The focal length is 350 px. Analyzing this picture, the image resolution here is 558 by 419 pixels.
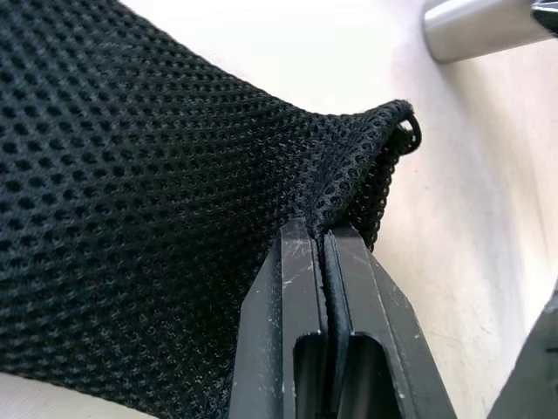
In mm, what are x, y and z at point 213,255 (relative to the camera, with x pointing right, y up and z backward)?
(-18, -12, -96)

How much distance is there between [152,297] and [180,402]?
0.086 ft

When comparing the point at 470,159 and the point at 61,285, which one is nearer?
the point at 61,285

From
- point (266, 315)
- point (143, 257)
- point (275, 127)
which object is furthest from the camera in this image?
point (275, 127)

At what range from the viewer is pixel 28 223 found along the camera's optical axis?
0.237ft

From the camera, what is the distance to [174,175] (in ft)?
0.303

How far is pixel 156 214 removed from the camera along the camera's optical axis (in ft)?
0.285

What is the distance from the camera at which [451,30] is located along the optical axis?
22.1 cm

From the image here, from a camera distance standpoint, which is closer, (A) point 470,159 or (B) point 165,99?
(B) point 165,99

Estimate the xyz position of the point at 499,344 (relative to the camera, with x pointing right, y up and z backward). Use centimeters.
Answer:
(16.1, -9.8, -25.0)

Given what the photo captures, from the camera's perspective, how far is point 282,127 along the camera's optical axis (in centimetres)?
12.0

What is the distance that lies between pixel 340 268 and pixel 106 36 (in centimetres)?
8.4

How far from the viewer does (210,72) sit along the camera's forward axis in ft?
0.363

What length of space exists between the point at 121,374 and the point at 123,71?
0.076 metres

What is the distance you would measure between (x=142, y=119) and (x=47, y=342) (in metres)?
0.057

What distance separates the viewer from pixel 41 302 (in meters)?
0.071

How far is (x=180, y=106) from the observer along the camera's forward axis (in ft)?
0.323

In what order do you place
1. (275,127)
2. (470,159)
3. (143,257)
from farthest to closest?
(470,159)
(275,127)
(143,257)

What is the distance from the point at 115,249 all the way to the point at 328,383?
0.055 m

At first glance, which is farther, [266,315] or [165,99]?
[165,99]

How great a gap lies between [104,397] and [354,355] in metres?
0.073

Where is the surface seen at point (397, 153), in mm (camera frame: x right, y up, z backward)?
(37, 18, -108)

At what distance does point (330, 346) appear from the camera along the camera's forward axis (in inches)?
2.37
